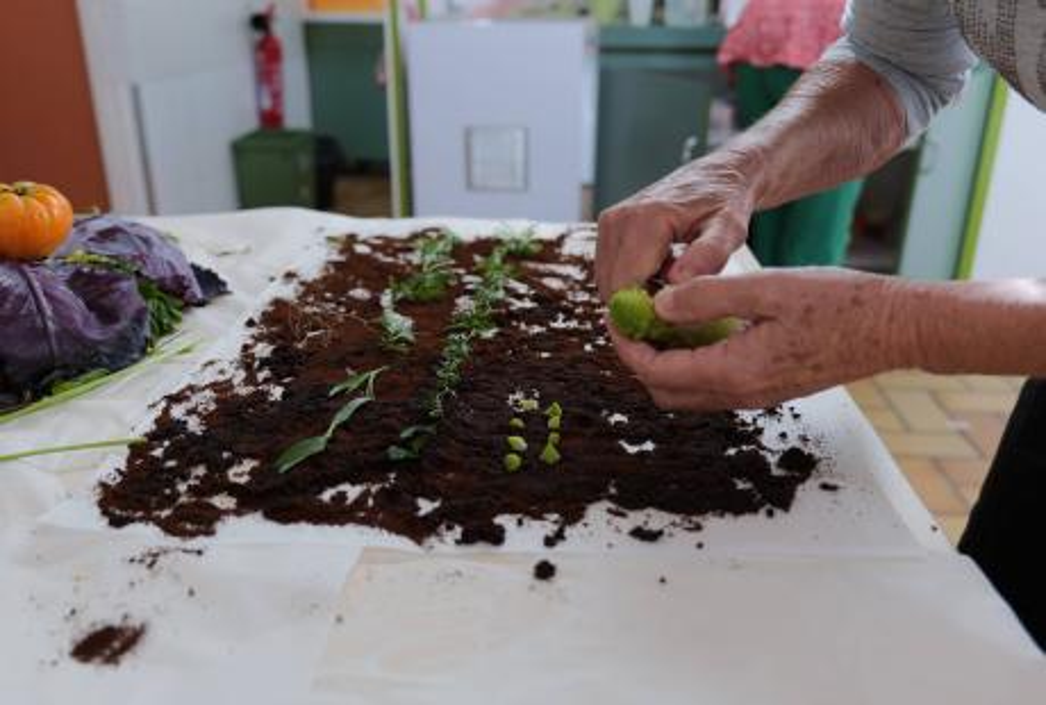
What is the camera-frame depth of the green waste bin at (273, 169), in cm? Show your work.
Edge pixels: (233, 169), (316, 169)
Real size parallel to the image plane ≈ 30.9 cm
Apparent size = 316 - 233 = 83 px
Focal length ≈ 890 px
Depth = focal length × real size / apparent size = 890 × 30.9 / 83 = 331.3 cm
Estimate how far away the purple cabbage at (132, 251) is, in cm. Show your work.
Edge pixels: (72, 230), (228, 290)
Real size parallel to the image plane ≈ 24.8 cm
Apparent size = √((228 - 72)² + (290 - 230)²) = 167 px
Depth = focal length × real size / apparent size = 890 × 24.8 / 167 = 132.2 cm
